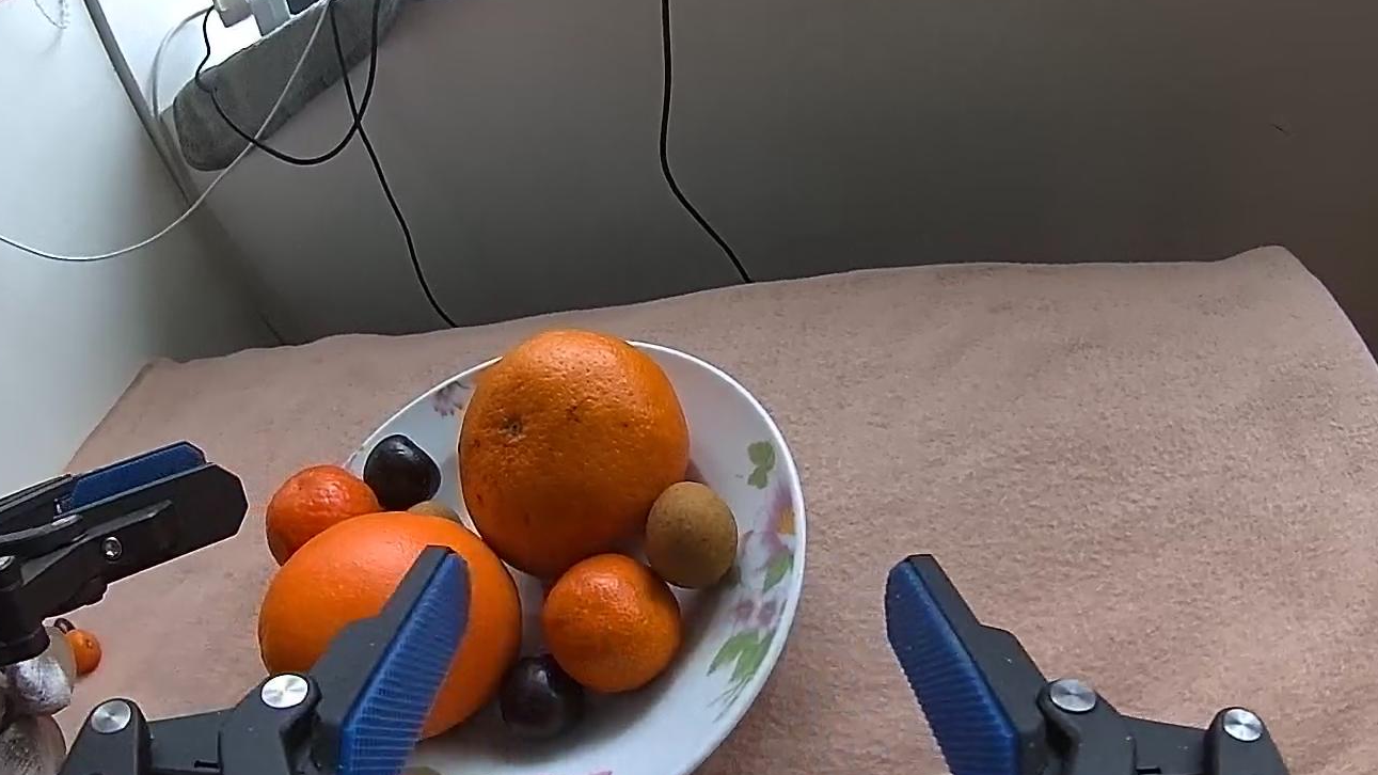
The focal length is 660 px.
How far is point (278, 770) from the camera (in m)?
0.054
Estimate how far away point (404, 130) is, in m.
0.411
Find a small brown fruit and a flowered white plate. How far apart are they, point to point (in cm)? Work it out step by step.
Small brown fruit: at (693, 533), depth ≈ 16.5 cm
Flowered white plate: at (776, 483), depth ≈ 17.8 cm
Difference across the image ≈ 2.6 cm
Depth difference = 17.8 − 16.5 = 1.3 cm
Straight-line distance = √(difference across the image² + depth difference²) = √(2.6² + 1.3²) = 2.9 cm
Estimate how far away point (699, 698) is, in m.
0.144
